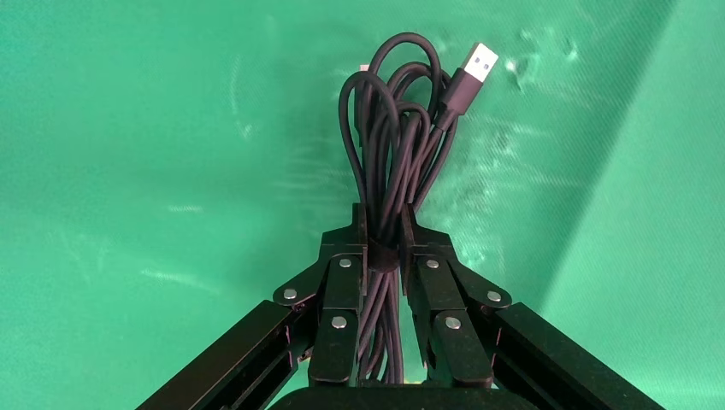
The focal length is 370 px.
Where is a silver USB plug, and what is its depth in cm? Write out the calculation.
Position in the image: (475, 67)
Edge pixels: (472, 76), (489, 49)
Apparent size = √((489 - 472)² + (76 - 49)²) = 32 px
True size ≈ 1.5 cm
Depth = focal length × true size / apparent size = 370 × 1.5 / 32 = 17.3 cm
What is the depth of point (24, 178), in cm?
19.8
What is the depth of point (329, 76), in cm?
17.4
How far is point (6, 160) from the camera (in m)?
0.197
